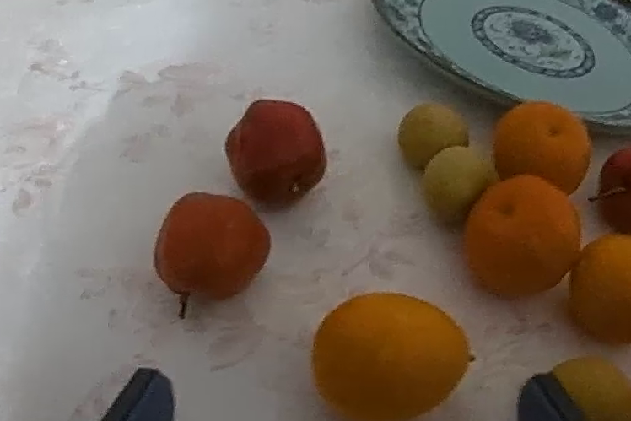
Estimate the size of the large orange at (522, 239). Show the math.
Real span ≈ 3.5 cm
Opposite edges: (522, 175), (522, 296)
Apparent span = 296 − 175 = 121 px
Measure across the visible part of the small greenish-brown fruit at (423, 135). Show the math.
Real span ≈ 2.5 cm
Opposite edges: (400, 149), (460, 115)
Apparent span = √((460 − 400)² + (149 − 115)²) = 69 px
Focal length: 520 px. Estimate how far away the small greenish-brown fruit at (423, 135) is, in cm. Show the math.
Distance = focal length × real span / apparent span = 520 × 2.5 / 69 = 18.8 cm
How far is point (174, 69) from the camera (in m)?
0.215
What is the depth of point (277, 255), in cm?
15.9
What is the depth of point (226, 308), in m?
0.147
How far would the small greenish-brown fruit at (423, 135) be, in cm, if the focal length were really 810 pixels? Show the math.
Distance = focal length × real span / apparent span = 810 × 2.5 / 69 = 29.3 cm
